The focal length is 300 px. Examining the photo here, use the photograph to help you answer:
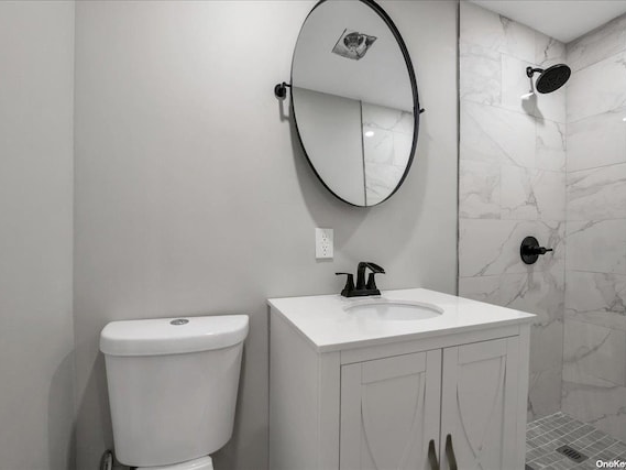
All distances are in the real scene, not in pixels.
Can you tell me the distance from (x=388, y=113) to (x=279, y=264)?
795mm

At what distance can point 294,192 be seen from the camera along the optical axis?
117cm

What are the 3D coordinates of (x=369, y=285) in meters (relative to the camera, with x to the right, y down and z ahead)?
(0.23, 0.21, 1.22)

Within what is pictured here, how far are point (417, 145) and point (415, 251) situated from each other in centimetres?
49

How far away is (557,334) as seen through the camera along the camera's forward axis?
176cm

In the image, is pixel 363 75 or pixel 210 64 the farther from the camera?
pixel 363 75

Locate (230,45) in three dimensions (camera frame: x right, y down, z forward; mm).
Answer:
(-303, -693, 1080)

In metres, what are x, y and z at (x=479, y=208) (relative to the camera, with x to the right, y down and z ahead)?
(0.83, -0.13, 1.51)

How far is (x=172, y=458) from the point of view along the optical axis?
0.84 metres

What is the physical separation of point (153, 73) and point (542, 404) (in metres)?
2.48

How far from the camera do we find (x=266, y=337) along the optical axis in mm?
1137

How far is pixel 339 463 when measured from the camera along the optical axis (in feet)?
2.34

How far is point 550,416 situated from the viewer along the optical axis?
1.74m

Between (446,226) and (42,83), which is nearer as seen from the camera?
(42,83)

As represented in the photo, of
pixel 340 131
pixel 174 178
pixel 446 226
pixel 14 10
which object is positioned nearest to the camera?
pixel 14 10

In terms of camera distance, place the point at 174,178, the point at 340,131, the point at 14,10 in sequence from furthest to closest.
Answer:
1. the point at 340,131
2. the point at 174,178
3. the point at 14,10

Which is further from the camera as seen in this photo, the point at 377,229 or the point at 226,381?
the point at 377,229

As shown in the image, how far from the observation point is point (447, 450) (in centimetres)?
84

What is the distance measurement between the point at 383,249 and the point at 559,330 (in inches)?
51.1

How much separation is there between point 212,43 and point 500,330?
136 cm

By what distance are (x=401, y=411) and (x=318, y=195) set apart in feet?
2.56

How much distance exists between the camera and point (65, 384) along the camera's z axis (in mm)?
874

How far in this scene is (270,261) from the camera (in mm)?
1136
